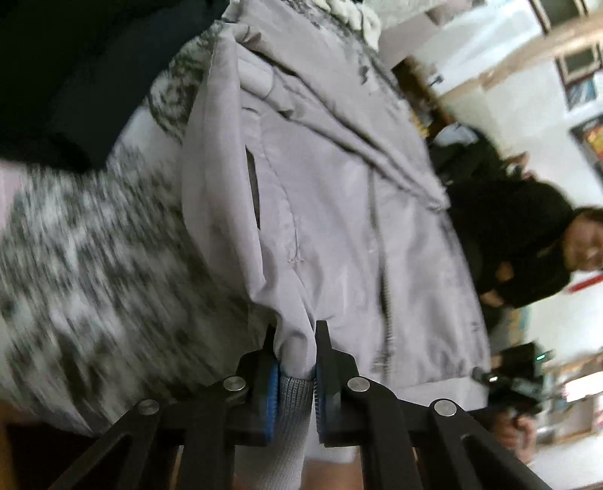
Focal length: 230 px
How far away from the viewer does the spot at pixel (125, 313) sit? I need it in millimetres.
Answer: I'd estimate 122 millimetres.
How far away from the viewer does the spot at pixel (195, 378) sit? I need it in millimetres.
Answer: I'd estimate 138 millimetres.
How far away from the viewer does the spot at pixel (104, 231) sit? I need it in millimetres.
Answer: I'd estimate 123 millimetres.
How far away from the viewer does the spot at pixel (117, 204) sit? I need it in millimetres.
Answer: I'd estimate 131 millimetres.
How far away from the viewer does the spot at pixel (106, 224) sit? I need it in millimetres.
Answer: I'd estimate 124 millimetres.
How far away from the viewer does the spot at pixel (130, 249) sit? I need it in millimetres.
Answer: I'd estimate 135 millimetres.
